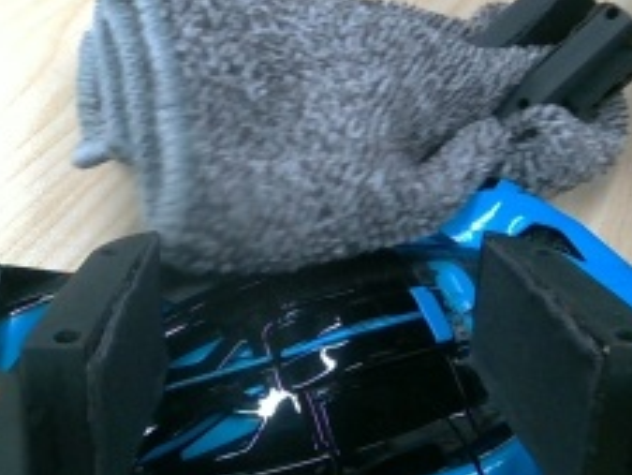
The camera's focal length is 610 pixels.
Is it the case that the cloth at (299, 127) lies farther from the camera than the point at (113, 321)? yes
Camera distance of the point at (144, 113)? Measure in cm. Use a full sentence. Seen from the camera, the point at (144, 113) lies at a depth of 10.5 centimeters.
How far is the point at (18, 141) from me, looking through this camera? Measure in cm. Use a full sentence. Along the camera's viewing axis, the point at (18, 141) is 16.9 centimeters out.
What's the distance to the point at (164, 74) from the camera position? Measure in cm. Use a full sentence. The camera is separated from the point at (164, 74) by 10.1 centimeters.
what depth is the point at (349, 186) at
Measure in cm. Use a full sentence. The scene depth at the point at (349, 186) is 10.6 centimeters.
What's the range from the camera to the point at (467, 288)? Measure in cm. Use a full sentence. The estimated depth of the point at (467, 288) from the camera is 10.7 centimeters.
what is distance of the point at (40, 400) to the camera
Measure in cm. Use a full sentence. The point at (40, 400) sits 6.3 centimeters from the camera.
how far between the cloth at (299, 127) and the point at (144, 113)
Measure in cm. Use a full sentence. From the cloth at (299, 127) to the point at (144, 113) it is 2.7 centimeters.
